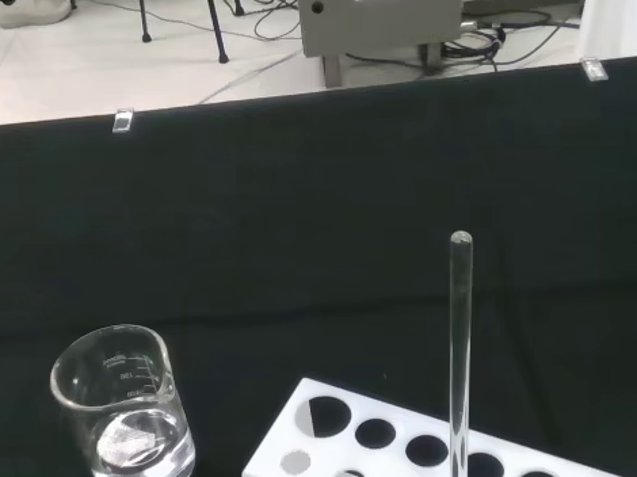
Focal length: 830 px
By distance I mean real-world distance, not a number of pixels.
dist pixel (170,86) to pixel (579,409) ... 215.1 centimetres
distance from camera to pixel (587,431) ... 52.6 centimetres
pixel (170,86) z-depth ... 252.0 centimetres
